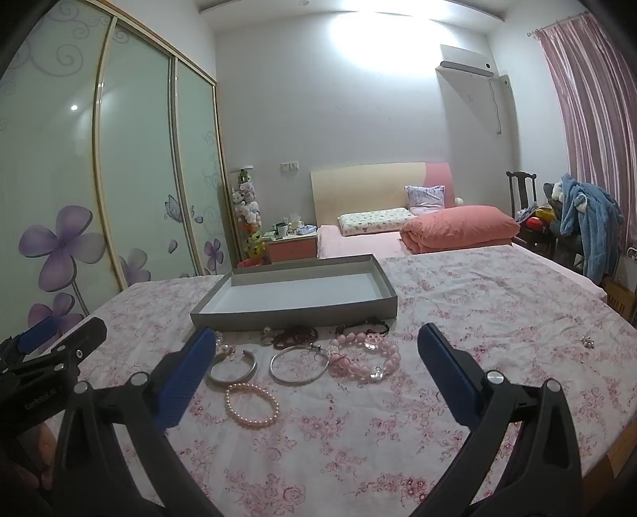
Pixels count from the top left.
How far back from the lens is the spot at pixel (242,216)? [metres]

2.28 m.

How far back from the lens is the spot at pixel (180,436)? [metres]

0.17 m.

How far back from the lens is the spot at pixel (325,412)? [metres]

0.20 m.

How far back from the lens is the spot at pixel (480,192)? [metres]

2.30 m.

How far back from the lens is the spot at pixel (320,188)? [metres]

2.32 m.

